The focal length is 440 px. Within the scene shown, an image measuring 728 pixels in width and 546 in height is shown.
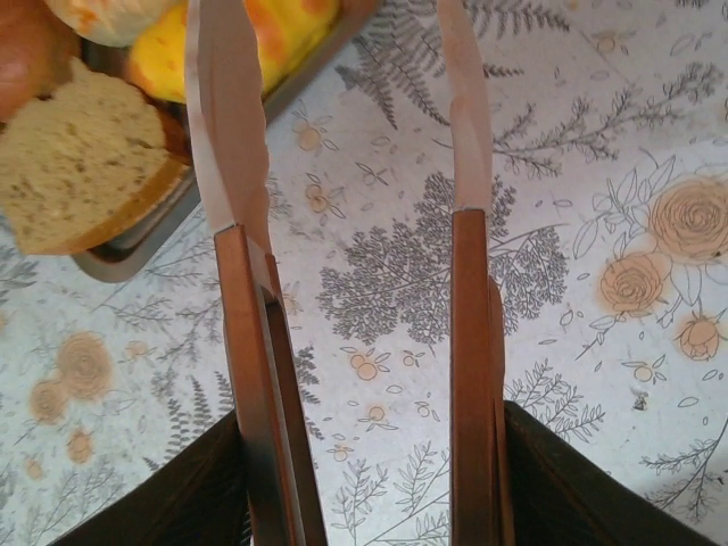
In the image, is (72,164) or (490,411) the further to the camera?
(72,164)

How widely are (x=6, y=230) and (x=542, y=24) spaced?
14.11 inches

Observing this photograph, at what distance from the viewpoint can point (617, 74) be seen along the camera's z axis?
0.21 m

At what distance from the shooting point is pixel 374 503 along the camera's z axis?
0.817 ft

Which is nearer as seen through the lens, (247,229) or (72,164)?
(247,229)

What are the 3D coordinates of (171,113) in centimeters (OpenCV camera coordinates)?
(-11.3, -9.5, 25.5)

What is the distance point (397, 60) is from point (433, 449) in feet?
0.69

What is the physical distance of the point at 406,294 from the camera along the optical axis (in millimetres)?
239

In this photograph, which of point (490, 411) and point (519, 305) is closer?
point (490, 411)

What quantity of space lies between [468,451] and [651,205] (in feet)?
0.62

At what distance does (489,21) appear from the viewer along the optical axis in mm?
222

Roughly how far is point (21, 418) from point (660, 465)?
397 mm

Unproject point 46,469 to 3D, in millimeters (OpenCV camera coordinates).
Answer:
(-222, 133, 304)

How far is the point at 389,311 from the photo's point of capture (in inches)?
9.50

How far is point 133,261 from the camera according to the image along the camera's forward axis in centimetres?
26.6

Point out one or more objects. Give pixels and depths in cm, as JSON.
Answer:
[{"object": "yellow pastry", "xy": [294, 34], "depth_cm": 21.8}, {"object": "square slice", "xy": [80, 165], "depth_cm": 25.2}]

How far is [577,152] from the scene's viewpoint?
215 mm

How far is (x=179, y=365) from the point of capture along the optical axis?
27.5cm
